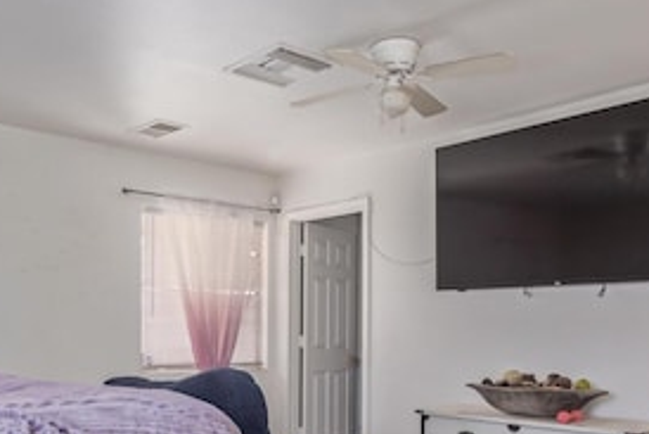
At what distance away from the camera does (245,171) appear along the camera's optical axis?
17.9 feet

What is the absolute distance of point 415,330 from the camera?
185 inches

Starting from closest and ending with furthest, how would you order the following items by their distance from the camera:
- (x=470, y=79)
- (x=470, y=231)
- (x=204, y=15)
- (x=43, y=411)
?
(x=43, y=411) → (x=204, y=15) → (x=470, y=79) → (x=470, y=231)

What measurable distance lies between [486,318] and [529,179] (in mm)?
844

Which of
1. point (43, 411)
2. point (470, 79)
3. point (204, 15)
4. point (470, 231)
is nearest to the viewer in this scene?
point (43, 411)

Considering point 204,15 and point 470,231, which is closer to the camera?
point 204,15

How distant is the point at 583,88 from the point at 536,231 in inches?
29.7

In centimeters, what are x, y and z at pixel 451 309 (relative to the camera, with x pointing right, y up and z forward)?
(77, -60, 455)

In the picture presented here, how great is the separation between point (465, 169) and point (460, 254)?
0.51 meters

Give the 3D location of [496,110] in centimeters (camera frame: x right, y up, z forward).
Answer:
(93, 56, 425)

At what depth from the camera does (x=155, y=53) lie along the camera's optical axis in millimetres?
3186

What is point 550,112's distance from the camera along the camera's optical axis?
4239 millimetres

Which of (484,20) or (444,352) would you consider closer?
(484,20)

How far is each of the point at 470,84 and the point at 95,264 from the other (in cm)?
246

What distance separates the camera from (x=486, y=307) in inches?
173

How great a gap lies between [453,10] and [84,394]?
2.04m

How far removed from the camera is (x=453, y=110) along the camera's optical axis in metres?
4.23

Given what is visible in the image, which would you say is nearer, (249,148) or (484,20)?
(484,20)

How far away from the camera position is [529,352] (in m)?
4.17

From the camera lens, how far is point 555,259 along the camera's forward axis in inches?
159

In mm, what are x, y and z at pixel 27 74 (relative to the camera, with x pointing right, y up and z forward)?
(-1425, 672, 3358)

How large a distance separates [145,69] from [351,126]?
1.49 m

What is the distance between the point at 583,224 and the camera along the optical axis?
3948mm
